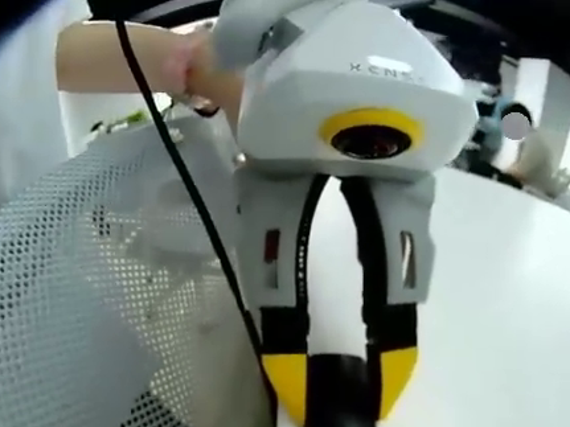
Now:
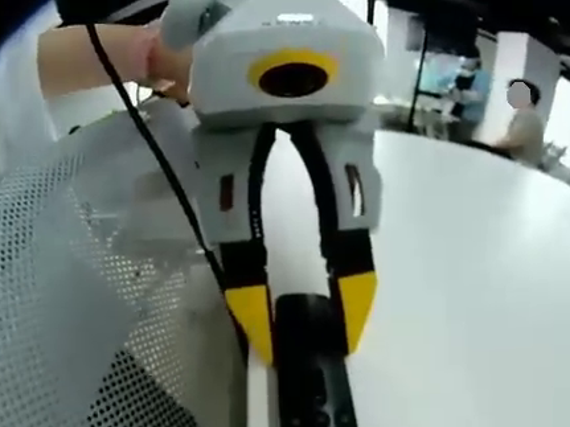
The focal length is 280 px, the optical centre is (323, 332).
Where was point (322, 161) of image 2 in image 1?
[375, 222]
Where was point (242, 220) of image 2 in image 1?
[287, 283]
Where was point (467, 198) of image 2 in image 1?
[489, 238]
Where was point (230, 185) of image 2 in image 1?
[276, 241]
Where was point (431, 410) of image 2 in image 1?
out of view
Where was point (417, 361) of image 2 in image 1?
[442, 419]
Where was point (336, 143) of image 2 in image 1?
[393, 205]
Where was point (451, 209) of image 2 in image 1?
[474, 250]
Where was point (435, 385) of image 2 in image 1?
out of view
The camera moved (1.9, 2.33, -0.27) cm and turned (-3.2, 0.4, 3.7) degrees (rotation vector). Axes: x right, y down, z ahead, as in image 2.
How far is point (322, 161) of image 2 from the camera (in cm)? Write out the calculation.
Same point in image 1: (375, 222)
Lens distortion: too large to triangulate
Depth by eye: about 11.7 cm
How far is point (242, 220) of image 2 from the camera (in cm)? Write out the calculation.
Same point in image 1: (287, 283)
Lens distortion: too large to triangulate
Depth by eye: about 12.0 cm
